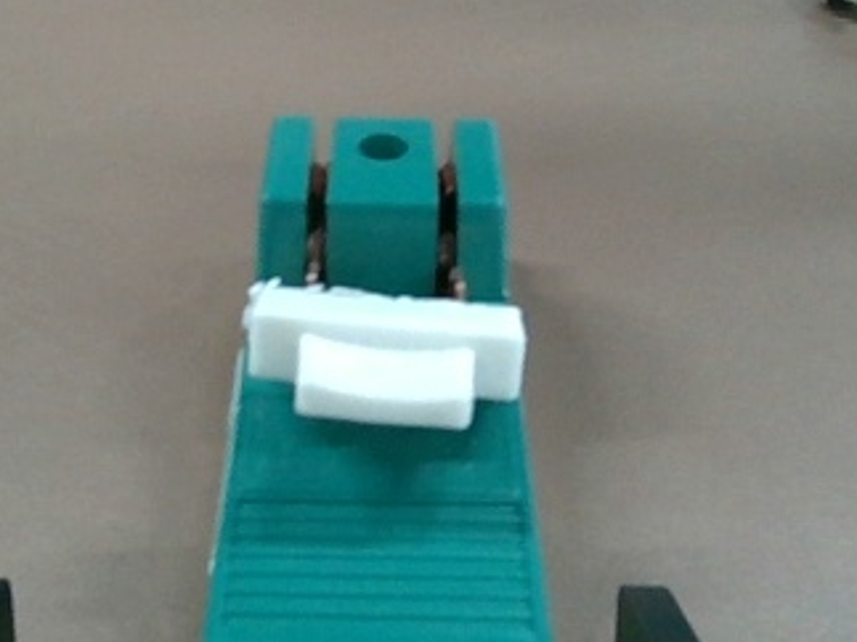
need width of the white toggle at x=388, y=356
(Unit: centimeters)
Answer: 1.1 centimeters
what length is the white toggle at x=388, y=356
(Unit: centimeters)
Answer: 2.4 centimeters
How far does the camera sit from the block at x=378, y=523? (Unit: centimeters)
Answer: 13.8 centimeters
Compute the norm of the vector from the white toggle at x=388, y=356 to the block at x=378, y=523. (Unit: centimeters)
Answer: 2.3 centimeters
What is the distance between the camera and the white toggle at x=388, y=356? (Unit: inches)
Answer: 5.5 inches
